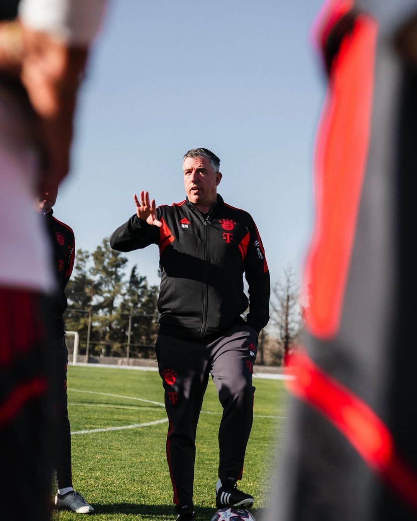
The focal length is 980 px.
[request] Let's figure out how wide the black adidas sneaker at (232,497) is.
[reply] I'd say 11.4 centimeters.
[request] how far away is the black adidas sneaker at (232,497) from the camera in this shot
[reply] It's roughly 472.3 centimeters from the lens.
